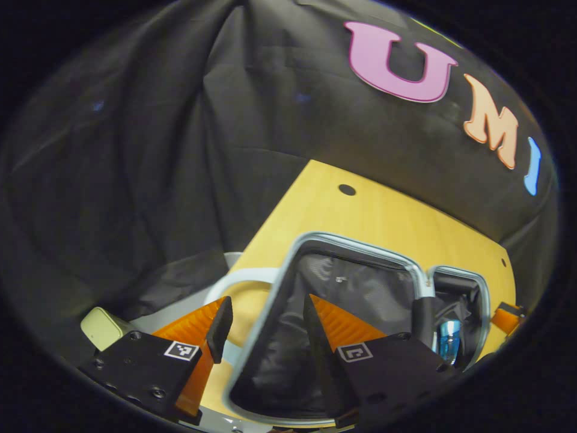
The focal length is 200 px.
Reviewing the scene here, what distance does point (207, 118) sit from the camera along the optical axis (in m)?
0.503

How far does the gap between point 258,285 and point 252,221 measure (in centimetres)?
59.7

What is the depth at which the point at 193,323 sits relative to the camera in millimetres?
81

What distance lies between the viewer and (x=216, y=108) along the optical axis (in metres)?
0.484

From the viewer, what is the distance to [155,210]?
1.727 feet

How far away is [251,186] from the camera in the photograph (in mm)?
717

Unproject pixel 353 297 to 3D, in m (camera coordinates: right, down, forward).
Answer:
(0.094, 0.128, 0.237)

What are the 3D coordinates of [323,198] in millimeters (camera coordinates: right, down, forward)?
(88, -51, 481)

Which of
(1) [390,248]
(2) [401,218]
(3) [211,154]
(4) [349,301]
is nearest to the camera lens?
(4) [349,301]

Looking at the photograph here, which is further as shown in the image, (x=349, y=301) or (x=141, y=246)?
(x=141, y=246)

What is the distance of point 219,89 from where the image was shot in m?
0.438

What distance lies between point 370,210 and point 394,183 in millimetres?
202

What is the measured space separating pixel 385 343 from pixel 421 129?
598mm

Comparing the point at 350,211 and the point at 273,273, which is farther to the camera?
the point at 350,211

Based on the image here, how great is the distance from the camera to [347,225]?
41.8cm

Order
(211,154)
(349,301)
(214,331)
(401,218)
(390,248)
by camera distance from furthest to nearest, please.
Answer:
1. (211,154)
2. (401,218)
3. (390,248)
4. (349,301)
5. (214,331)

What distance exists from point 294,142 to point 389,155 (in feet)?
1.014

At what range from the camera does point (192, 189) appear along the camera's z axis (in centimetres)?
60.6

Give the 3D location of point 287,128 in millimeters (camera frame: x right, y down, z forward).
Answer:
(2, -316, 556)

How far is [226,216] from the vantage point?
0.796 metres

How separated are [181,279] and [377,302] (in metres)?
0.834

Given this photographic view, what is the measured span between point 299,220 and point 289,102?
15.90 inches

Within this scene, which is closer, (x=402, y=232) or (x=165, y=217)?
(x=402, y=232)
